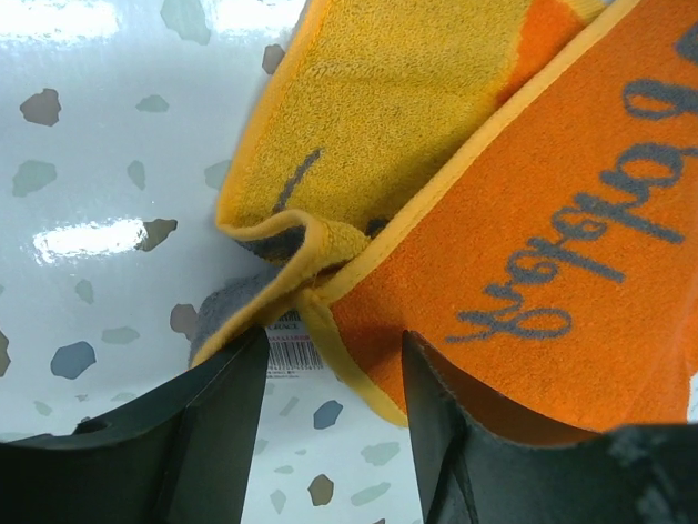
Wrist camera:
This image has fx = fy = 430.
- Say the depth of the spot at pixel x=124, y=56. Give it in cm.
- 12.1 centimetres
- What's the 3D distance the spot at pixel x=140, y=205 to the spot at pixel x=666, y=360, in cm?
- 24.6 centimetres
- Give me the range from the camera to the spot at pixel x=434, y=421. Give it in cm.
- 9.0 centimetres
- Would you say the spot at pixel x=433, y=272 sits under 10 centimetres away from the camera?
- No
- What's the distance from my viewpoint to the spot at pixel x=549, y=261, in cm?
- 17.2 centimetres
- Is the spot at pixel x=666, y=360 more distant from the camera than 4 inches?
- Yes
